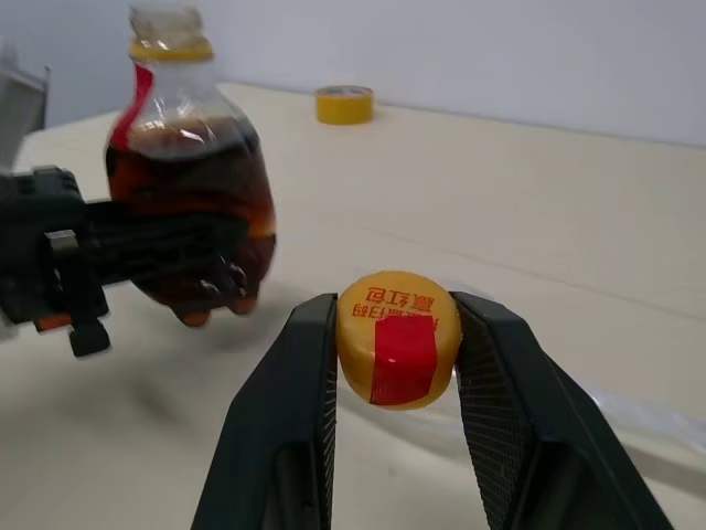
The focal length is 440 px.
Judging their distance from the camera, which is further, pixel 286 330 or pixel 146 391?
pixel 146 391

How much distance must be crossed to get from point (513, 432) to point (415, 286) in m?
0.04

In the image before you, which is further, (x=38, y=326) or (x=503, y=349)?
(x=38, y=326)

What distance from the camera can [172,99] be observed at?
7.93 inches

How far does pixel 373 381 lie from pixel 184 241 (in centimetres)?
16.4

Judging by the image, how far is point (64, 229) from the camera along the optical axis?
187 mm

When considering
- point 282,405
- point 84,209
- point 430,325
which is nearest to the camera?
point 282,405

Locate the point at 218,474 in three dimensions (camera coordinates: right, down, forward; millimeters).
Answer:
(-16, 27, 56)

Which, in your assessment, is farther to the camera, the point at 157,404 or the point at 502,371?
the point at 157,404

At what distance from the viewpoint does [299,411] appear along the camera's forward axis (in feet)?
0.20

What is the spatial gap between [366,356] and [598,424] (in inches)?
1.50

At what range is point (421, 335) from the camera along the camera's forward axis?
3.27 inches

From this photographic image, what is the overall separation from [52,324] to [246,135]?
12.7 cm

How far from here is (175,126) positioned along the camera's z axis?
202 mm

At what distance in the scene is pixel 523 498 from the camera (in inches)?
2.49

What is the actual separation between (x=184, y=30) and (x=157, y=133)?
4.7cm

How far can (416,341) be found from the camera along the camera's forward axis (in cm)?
8.2

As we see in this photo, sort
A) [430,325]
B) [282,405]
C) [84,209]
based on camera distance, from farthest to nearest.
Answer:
[84,209]
[430,325]
[282,405]

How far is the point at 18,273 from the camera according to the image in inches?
7.03

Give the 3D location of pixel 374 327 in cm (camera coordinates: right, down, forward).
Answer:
(0.6, 1.2, 8.5)

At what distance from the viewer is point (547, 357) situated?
70 mm

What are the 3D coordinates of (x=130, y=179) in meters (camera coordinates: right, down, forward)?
(-0.101, -0.040, 0.205)
